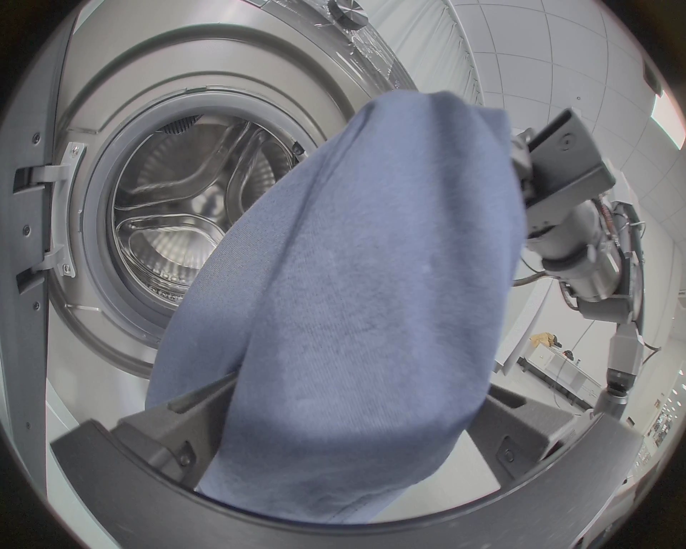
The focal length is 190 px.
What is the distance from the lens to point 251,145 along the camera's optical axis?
369 millimetres

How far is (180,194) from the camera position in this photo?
12.08 inches

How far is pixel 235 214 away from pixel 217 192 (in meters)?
0.071

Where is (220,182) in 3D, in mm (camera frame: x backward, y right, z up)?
(-351, -282, 211)

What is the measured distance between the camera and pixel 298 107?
166 millimetres

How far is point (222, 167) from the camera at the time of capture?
0.339 meters

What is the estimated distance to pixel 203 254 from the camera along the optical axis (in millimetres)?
406

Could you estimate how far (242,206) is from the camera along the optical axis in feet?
1.369

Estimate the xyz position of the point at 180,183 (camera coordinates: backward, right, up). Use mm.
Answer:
(-298, -355, 199)

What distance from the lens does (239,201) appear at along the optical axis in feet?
1.328

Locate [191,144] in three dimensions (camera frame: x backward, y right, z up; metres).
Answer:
(-0.280, -0.331, 0.286)

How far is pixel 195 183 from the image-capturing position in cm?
31.6

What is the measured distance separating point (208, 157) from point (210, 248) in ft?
0.740

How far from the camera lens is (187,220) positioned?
0.348 meters
